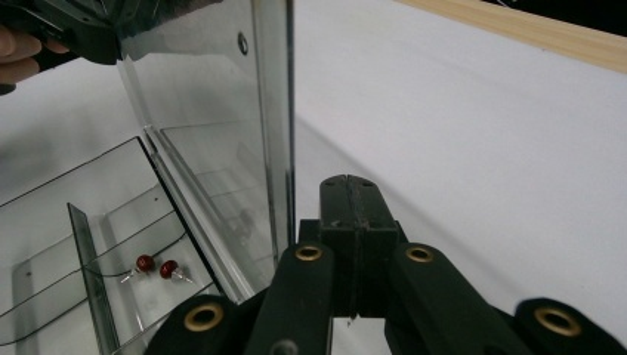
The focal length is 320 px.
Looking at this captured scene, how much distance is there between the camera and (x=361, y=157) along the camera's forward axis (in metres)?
0.233

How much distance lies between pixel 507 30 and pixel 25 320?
0.476 meters

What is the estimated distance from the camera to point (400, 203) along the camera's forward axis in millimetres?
203

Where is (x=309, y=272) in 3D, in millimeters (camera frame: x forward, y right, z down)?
(62, -1, 19)

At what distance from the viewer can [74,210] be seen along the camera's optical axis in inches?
8.32

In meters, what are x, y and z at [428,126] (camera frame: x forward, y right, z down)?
(0.244, 0.087, -0.039)

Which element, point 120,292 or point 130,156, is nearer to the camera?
point 120,292

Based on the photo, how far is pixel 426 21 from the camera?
0.346 meters

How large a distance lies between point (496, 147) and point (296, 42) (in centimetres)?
24.0

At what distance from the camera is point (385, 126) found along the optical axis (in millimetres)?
251

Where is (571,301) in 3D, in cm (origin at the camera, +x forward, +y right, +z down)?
(15.3, 12.4, 5.9)

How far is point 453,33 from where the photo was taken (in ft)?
1.057

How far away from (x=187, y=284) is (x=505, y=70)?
296 mm

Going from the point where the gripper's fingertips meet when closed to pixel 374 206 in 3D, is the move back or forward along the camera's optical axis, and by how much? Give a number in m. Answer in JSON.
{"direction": "back", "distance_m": 0.028}

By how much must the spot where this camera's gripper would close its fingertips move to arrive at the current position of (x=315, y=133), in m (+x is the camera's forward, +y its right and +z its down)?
(0.144, -0.007, -0.041)

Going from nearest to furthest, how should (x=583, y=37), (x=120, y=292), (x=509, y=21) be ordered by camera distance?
(x=120, y=292), (x=583, y=37), (x=509, y=21)

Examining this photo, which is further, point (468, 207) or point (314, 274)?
point (468, 207)

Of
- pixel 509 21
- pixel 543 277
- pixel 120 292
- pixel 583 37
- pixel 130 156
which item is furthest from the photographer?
pixel 509 21

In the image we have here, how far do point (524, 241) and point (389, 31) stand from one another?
256 mm

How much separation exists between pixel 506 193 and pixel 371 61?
179mm

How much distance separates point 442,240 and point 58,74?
485 mm

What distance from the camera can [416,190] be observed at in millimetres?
208

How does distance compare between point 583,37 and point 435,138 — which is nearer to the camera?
point 435,138

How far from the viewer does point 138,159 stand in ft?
0.728

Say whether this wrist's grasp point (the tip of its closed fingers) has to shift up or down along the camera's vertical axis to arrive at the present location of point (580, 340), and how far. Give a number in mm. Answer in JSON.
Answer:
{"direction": "down", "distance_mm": 18}

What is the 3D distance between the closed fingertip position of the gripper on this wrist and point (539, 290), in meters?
0.124

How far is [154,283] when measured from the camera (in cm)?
19.3
